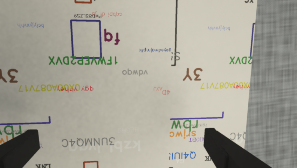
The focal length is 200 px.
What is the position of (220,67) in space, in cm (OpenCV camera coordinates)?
(5.6, -1.3, 15.7)

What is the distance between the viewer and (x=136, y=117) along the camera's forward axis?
0.157 metres

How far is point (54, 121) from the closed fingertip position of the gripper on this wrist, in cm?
6.0

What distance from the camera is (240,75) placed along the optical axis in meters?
0.160

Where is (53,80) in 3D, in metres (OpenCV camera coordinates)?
(-0.068, -0.003, 0.146)

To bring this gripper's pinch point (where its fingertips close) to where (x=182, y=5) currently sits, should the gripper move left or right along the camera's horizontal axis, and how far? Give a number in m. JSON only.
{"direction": "right", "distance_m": 0.040}

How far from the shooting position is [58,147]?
0.155 m

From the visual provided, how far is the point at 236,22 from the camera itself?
15.2 cm

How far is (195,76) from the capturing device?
156mm

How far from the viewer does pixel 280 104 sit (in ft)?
0.550

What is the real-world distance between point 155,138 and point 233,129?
0.064m

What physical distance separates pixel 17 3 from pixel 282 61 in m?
0.198

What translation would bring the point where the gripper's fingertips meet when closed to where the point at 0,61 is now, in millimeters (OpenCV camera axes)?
(-87, -48, 16)

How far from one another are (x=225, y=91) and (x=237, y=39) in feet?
0.133

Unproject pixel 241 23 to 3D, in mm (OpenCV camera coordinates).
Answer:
(70, -45, 153)

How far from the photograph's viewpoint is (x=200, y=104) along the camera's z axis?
0.526 ft

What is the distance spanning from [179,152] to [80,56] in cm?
10.7

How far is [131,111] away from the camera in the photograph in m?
0.156

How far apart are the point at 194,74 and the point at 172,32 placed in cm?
3.6

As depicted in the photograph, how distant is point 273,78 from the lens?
0.535 ft

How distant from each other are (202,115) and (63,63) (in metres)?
0.111
